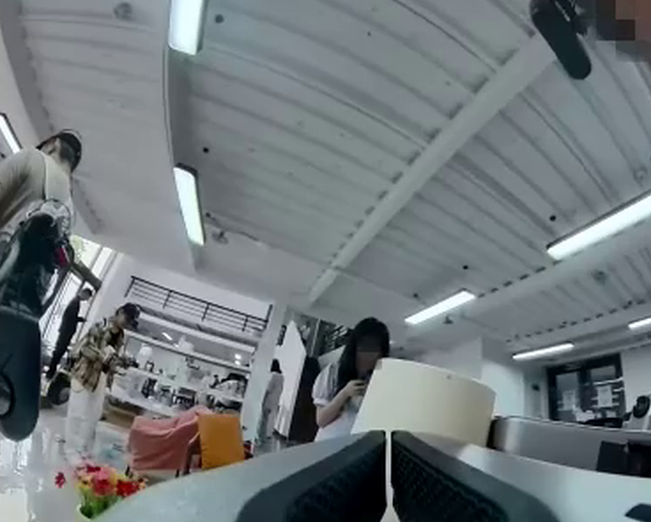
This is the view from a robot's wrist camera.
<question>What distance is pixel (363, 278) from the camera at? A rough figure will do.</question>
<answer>Roughly 3.7 m.</answer>
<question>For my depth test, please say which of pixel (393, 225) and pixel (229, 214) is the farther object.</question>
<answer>That would be pixel (229, 214).</answer>
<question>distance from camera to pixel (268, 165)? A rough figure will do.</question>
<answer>2.5 m from the camera.</answer>
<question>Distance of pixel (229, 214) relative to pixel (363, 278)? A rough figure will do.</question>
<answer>My estimate is 1.9 m.</answer>
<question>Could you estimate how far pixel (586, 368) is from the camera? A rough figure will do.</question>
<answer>Its depth is about 3.7 m.</answer>
